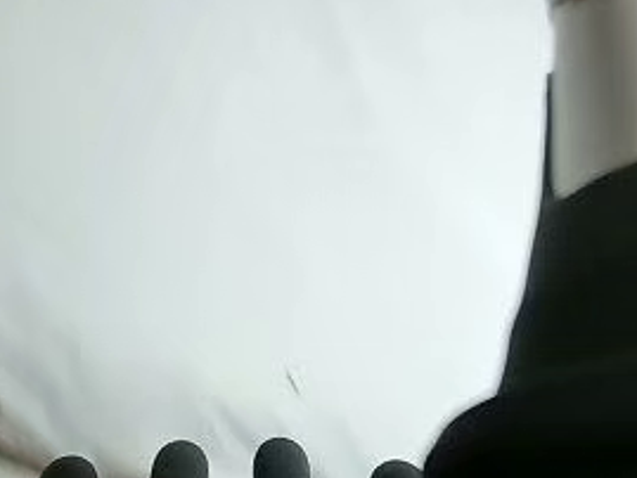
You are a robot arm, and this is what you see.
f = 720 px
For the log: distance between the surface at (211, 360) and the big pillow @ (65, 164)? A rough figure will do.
My estimate is 4 in.
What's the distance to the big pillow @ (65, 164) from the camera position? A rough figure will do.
12 in from the camera.
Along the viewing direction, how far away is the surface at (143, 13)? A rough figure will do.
Approximately 15 in.
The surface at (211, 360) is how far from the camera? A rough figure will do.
Somewhere near 12 in.
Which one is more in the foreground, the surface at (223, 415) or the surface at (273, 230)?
Should be the surface at (223, 415).
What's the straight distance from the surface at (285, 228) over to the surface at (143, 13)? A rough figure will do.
It comes to 5 in.
